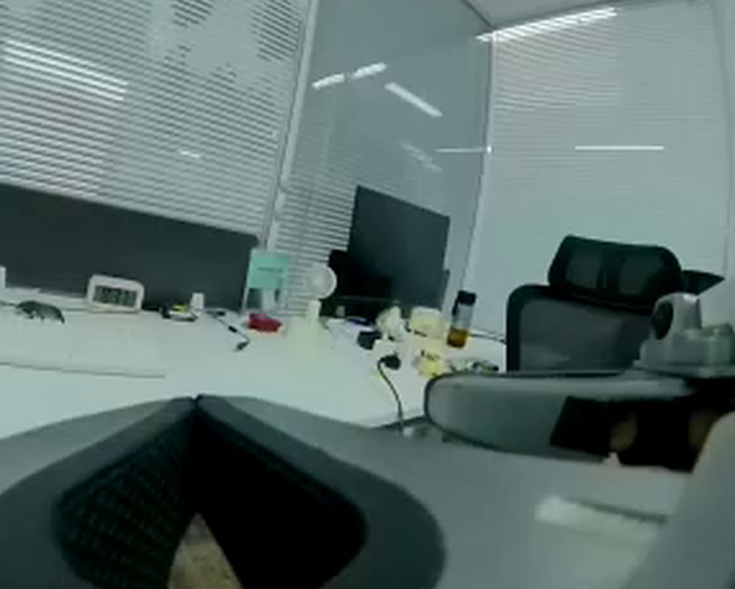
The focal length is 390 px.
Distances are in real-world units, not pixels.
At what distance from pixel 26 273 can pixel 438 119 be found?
5.802ft

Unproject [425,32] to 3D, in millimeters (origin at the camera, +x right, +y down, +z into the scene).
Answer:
(350, -1168, 1630)

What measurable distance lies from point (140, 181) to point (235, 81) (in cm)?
43.7

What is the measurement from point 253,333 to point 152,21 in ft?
2.983

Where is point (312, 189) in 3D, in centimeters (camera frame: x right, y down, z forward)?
(-17.4, -35.4, 129.2)

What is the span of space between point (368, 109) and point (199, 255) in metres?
0.890

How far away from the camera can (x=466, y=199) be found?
2078 mm

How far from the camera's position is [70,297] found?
0.749 m

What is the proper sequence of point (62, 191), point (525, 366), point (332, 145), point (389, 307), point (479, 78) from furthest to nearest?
1. point (479, 78)
2. point (389, 307)
3. point (332, 145)
4. point (525, 366)
5. point (62, 191)

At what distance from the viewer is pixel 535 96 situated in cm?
203.6

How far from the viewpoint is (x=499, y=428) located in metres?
0.134

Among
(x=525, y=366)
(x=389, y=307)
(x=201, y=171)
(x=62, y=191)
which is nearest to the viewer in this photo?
(x=62, y=191)

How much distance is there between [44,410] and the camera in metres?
0.364

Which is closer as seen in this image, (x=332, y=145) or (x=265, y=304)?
(x=265, y=304)

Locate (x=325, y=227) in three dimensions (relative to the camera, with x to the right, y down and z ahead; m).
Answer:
(-0.141, -0.232, 1.370)

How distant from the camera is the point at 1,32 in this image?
1.574 feet

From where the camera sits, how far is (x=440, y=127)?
71.20 inches

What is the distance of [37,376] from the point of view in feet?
1.366

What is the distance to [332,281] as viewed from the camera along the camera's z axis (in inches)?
42.28

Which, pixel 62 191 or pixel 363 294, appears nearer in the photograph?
pixel 62 191

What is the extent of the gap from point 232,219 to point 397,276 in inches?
25.82

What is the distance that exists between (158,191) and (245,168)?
29.4 cm

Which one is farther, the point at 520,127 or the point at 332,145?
the point at 520,127
